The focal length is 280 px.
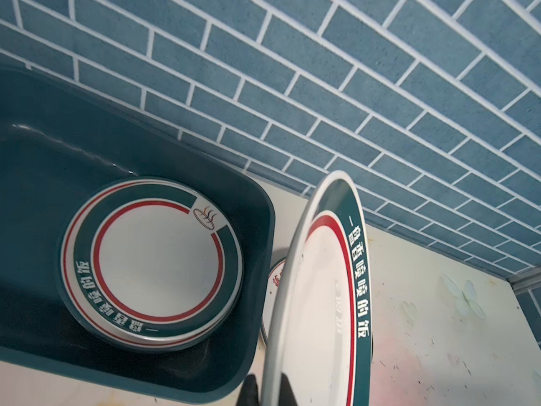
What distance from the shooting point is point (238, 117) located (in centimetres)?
44.4

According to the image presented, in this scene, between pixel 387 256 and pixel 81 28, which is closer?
pixel 81 28

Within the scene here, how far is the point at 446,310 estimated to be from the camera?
53.7cm

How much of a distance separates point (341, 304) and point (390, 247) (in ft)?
1.35

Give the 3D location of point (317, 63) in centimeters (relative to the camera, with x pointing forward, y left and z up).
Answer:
(38.2, -6.1, 16.9)

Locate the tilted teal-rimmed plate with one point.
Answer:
[320, 296]

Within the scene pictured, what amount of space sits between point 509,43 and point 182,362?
0.51 meters

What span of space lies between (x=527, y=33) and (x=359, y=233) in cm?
34.6

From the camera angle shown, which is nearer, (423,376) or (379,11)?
(379,11)

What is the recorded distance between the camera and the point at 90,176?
347 mm

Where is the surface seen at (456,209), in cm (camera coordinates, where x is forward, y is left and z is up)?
(57.1, -37.0, -1.4)

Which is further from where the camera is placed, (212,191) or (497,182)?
(497,182)

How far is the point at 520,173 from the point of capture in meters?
0.50

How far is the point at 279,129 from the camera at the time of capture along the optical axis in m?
0.46

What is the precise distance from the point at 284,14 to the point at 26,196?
0.35 meters

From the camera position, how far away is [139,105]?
0.44 metres

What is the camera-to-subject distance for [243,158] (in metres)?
0.50

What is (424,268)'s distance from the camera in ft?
1.89
